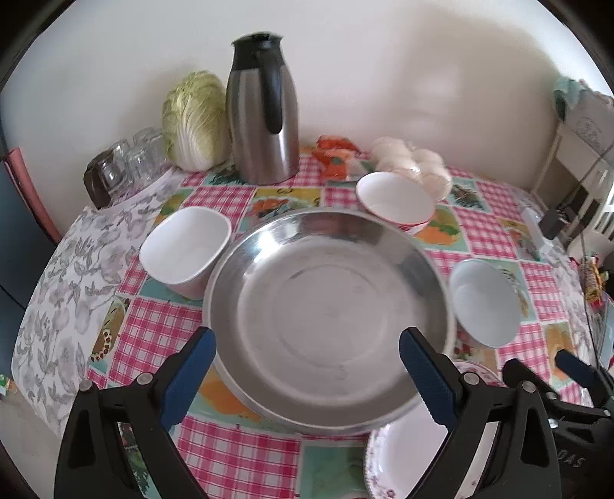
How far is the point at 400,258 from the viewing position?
25.1 centimetres

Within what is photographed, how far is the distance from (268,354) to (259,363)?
1.2 cm

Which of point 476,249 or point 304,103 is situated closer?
point 476,249

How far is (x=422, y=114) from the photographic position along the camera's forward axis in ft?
1.413

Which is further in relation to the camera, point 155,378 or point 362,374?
point 362,374

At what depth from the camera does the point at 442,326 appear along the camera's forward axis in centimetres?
18.8

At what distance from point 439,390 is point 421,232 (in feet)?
1.036

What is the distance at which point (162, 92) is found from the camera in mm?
399

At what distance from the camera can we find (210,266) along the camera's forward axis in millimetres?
228

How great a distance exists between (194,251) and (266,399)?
23.1 cm

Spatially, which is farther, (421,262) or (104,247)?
(104,247)

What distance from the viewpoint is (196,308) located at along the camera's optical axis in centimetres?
26.0

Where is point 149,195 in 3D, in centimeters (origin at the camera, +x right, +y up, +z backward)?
(-33.6, 14.7, -41.0)

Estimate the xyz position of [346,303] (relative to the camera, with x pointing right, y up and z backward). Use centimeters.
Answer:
(4.1, -4.0, -23.6)

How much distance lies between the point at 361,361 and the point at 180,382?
0.553ft

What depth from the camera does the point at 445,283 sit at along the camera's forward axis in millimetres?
210

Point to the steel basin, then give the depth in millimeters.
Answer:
(326, 307), 233 millimeters

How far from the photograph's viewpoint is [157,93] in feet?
1.311
